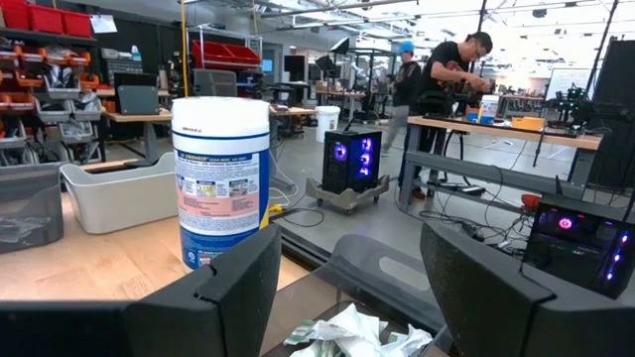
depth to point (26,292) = 35.5 cm.
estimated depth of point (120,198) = 48.8 cm.
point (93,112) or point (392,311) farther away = Point (93,112).
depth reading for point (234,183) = 35.4 cm.
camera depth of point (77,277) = 38.6 cm.
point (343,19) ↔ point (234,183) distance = 516.8 cm.
